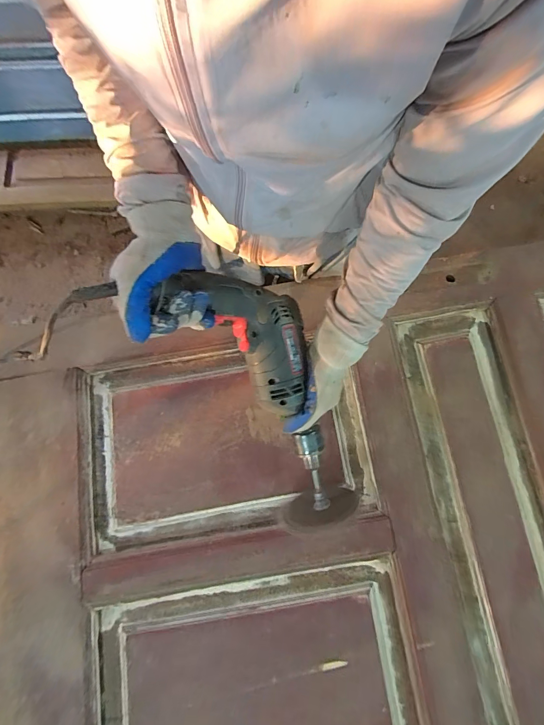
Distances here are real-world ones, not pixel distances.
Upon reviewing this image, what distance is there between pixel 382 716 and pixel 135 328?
23.44 inches

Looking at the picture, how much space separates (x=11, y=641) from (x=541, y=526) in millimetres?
790

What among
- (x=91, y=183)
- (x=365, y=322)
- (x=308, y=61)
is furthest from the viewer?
(x=91, y=183)

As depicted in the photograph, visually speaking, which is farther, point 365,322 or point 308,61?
point 365,322

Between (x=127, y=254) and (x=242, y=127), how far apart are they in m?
0.177

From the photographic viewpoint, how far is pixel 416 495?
0.522 m

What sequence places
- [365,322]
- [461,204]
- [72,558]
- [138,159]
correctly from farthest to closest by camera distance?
[72,558]
[365,322]
[138,159]
[461,204]

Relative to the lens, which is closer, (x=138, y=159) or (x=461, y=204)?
(x=461, y=204)

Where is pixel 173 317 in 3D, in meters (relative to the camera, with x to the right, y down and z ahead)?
(-0.090, -0.045, 0.352)

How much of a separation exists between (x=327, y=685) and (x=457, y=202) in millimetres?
633

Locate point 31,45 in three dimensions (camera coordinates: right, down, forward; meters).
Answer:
(-0.995, -1.350, 1.567)

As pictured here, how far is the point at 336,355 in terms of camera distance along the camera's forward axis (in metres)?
0.416

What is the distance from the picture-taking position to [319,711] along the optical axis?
499mm

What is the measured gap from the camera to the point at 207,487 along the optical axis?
57.6 centimetres

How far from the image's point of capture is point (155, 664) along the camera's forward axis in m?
0.546

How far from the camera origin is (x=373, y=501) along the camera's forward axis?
0.532 metres

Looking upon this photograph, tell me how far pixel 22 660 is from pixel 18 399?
0.375 meters

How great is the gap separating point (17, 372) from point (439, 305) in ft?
2.344

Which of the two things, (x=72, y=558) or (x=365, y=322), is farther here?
(x=72, y=558)

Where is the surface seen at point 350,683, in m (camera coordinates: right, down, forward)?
(0.114, 0.440, 0.501)

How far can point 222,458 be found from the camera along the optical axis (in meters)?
0.582

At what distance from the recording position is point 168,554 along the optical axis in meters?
0.568

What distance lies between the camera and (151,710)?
0.535 metres
